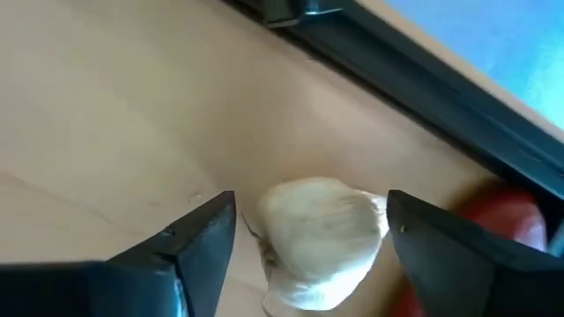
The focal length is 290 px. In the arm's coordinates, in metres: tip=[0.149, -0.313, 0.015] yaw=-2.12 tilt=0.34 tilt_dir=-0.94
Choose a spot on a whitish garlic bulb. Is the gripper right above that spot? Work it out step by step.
Whitish garlic bulb: pixel (322, 218)
Going straight down, the gripper lands at: (309, 206)
Offset right in the picture ≈ 0.002 m
Offset up in the picture ≈ -0.002 m
Picture right, in the arm's axes = (cos(yaw), sin(yaw)) = (cos(-2.12), sin(-2.12)) = (-0.522, -0.853)
Picture up, in the arm's axes = (-sin(yaw), cos(yaw)) = (0.853, -0.522)
Move = offset right · picture right + offset up · picture up = 0.002 · (-0.522, -0.853) + (-0.002) · (0.853, -0.522) = (-0.003, -0.001) m
Target = tip + move = (0.149, -0.313) + (-0.003, -0.001) = (0.146, -0.314) m
Distance to move = √((-0.003)² + (-0.001)²) = 0.003 m
Lined up (within 0.02 m)? 0.003 < 0.02, so yes
